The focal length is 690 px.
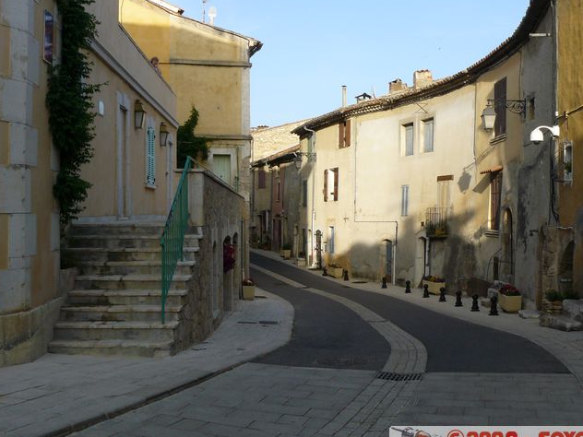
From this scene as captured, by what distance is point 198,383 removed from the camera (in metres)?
7.75

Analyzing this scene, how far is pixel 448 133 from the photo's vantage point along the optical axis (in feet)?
82.8

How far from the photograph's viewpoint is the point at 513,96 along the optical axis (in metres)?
19.1

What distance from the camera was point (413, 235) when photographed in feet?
92.1

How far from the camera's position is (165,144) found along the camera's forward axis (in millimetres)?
18580

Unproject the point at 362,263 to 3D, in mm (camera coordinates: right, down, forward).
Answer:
(3308, 2094, 32418)

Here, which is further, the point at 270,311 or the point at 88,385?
the point at 270,311

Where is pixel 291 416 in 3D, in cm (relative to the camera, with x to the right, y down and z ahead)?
(0, 185, 649)

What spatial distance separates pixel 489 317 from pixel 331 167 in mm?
19420

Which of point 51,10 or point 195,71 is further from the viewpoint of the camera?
point 195,71

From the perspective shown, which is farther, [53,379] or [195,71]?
[195,71]

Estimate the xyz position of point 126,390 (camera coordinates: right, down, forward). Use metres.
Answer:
(-1.65, 1.73, 7.00)

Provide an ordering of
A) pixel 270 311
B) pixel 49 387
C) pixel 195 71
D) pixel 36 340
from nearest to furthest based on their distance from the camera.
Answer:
pixel 49 387 → pixel 36 340 → pixel 270 311 → pixel 195 71

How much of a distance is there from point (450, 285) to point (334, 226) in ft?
36.6

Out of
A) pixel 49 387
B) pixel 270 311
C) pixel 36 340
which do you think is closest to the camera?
pixel 49 387

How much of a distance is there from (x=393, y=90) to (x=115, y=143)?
78.8 ft

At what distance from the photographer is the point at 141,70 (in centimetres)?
1542

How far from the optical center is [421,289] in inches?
1061

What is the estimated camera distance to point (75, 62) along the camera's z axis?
29.8ft

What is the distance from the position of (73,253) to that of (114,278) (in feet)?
2.75

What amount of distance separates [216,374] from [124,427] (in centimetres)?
237

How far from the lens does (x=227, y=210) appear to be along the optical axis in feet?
50.2

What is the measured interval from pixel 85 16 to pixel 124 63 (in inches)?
180
